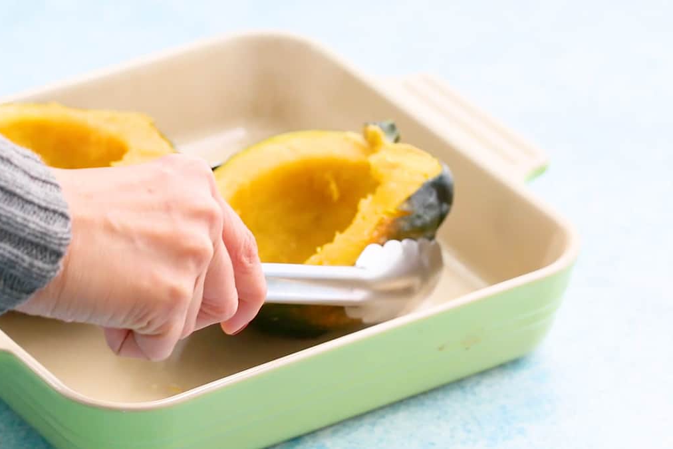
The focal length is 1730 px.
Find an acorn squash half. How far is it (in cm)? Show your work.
Position in the image: (332, 205)
Endpoints: (255, 237), (439, 161)
Span in pixels = √((439 - 255)² + (237 - 161)²) = 199 px
Physical span ≈ 10.5 cm
Distance from the camera = focal length × physical span / span in pixels = 1730 × 10.5 / 199 = 91.3 cm
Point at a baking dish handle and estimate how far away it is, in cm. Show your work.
Position in the image: (469, 127)
Endpoints: (386, 79), (540, 173)
Span in pixels = √((540 - 386)² + (173 - 79)²) = 180 px
Physical span ≈ 10.2 cm
Distance from the camera = focal length × physical span / span in pixels = 1730 × 10.2 / 180 = 98.0 cm
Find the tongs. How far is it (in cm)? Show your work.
Position in the image: (363, 279)
Endpoints: (267, 291), (441, 267)
Span in pixels = √((441 - 267)² + (291 - 267)²) = 176 px
Physical span ≈ 8.7 cm
Distance from the camera = focal length × physical span / span in pixels = 1730 × 8.7 / 176 = 85.5 cm
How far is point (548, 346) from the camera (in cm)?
90.5
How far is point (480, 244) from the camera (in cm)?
94.3
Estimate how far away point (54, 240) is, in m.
0.65
